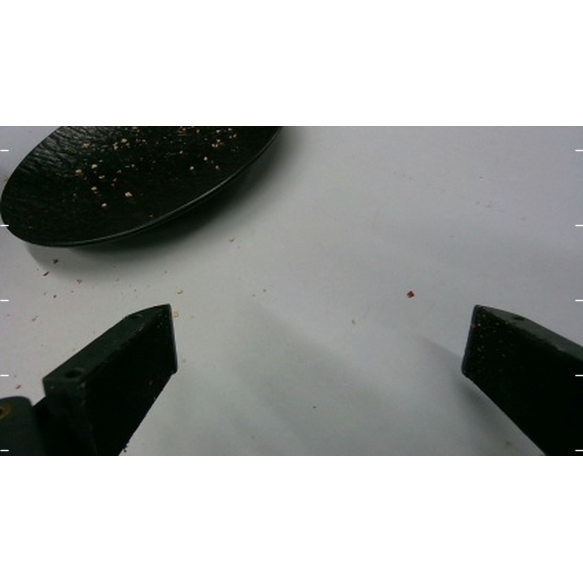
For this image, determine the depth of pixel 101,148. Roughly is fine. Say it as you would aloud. two hundred forty millimetres
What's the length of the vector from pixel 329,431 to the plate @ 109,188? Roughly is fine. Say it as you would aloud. two hundred ten millimetres
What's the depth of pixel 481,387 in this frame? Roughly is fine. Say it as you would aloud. seventy-eight millimetres
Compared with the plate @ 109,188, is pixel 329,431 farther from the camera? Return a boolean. false
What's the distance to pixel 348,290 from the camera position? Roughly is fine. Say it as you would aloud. one hundred thirty-one millimetres
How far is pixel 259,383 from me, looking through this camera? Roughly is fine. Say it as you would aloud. one hundred sixteen millimetres
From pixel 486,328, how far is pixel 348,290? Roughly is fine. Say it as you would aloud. sixty-one millimetres
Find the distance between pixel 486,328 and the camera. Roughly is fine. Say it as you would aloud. seventy-six millimetres
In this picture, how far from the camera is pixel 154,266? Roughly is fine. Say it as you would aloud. one hundred sixty-six millimetres
